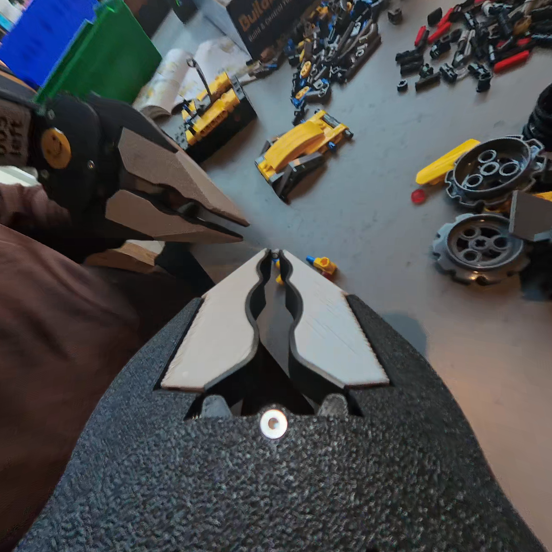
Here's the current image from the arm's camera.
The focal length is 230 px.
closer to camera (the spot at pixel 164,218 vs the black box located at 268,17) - the spot at pixel 164,218
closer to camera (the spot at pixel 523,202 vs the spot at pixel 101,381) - the spot at pixel 523,202
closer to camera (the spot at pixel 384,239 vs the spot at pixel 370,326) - the spot at pixel 370,326
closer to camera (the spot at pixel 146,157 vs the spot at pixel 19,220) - the spot at pixel 146,157
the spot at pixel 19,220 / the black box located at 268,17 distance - 39.7 cm
